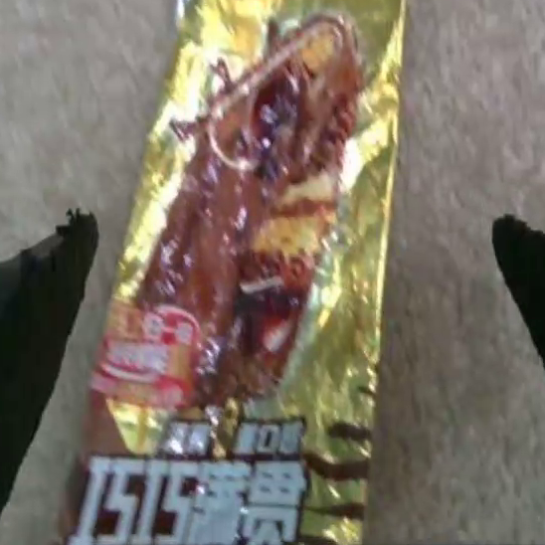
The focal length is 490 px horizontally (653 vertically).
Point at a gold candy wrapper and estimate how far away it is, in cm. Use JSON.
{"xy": [228, 427], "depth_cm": 12.0}
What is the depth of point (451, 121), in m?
0.152
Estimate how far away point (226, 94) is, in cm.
14.1
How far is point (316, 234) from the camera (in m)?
0.128
